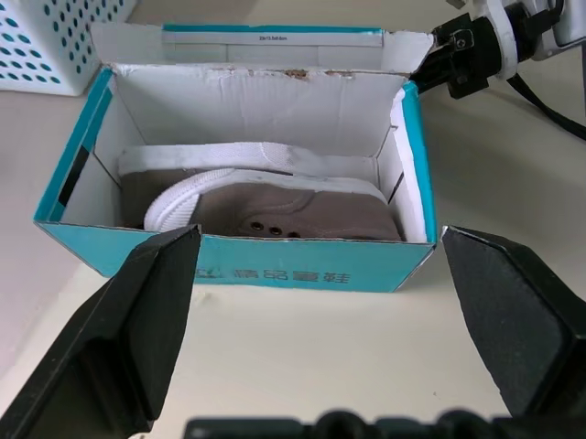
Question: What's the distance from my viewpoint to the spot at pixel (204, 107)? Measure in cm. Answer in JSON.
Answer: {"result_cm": 27}

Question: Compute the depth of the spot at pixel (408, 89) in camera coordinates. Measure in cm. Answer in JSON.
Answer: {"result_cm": 23}

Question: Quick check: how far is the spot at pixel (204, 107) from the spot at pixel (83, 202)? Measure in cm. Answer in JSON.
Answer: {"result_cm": 11}

